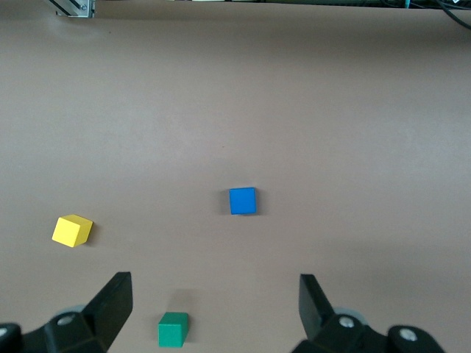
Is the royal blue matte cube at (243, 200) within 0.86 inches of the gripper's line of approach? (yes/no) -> No.
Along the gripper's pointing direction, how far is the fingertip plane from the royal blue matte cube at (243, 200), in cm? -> Something like 39.1 centimetres.
